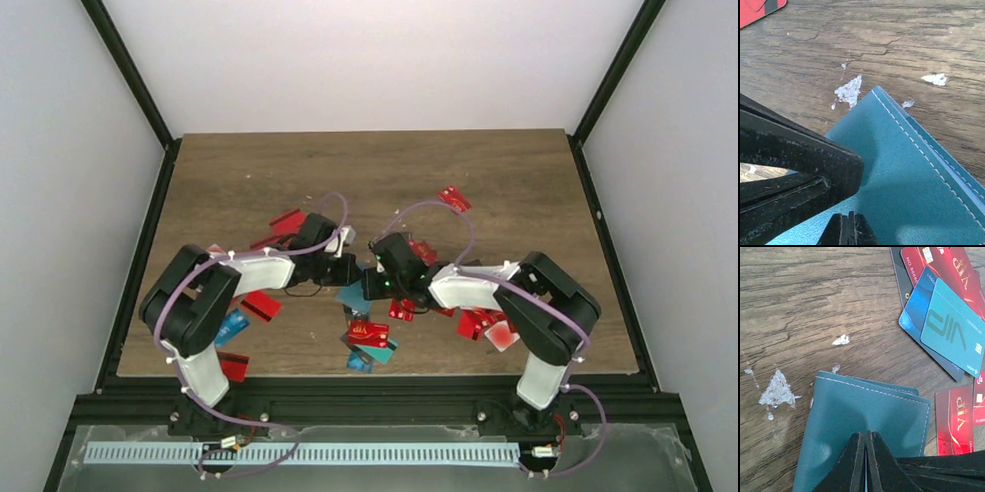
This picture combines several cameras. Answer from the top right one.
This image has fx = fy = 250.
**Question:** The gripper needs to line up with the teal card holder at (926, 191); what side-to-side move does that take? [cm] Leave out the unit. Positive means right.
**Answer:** 2.8

